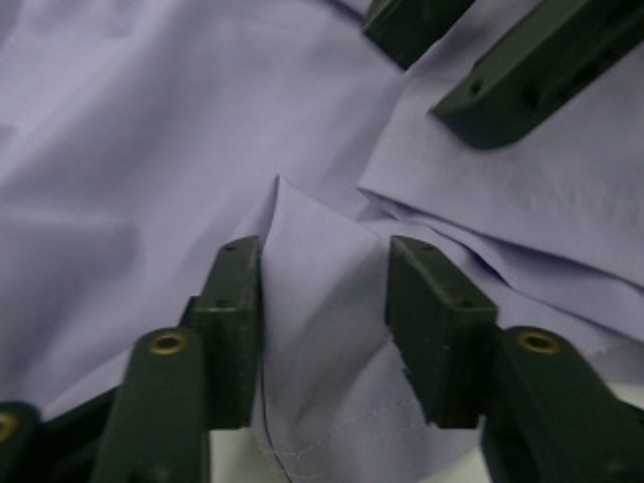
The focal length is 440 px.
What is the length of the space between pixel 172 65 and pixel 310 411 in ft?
0.413

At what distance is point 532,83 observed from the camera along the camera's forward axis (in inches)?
3.88

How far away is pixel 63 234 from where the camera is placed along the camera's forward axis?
0.112 m

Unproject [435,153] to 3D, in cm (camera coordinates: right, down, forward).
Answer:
(3.9, -3.1, 15.6)

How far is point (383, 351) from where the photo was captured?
11.4 cm

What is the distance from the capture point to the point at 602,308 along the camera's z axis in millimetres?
131

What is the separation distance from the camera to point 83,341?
0.336 ft

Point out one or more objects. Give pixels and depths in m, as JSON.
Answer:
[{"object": "purple cloth", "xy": [65, 151], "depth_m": 0.125}]

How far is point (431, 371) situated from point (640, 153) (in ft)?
0.424

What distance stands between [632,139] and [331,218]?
11.3 centimetres

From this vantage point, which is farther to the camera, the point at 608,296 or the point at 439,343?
the point at 608,296

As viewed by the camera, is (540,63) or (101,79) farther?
(101,79)

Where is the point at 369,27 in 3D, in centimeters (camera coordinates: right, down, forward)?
(1.4, -6.7, 13.7)

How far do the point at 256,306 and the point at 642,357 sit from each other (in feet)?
0.373

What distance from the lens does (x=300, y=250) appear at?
119mm

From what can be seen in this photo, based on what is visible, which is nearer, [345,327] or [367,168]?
[345,327]

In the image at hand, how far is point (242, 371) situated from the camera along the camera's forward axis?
0.075 m

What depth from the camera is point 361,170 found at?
0.510 feet
